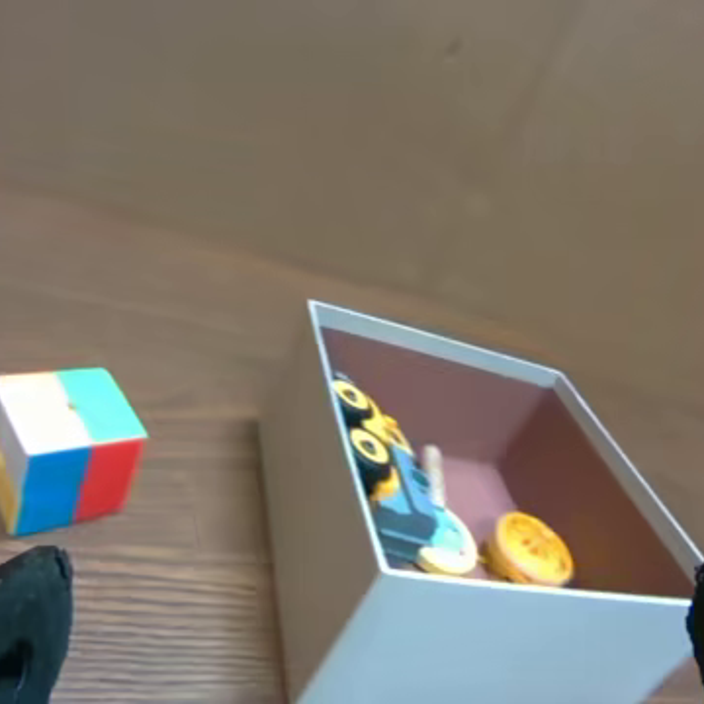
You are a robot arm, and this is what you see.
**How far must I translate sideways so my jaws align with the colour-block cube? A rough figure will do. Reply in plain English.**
Maybe 13 centimetres left.

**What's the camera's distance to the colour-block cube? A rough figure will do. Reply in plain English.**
Around 26 centimetres.

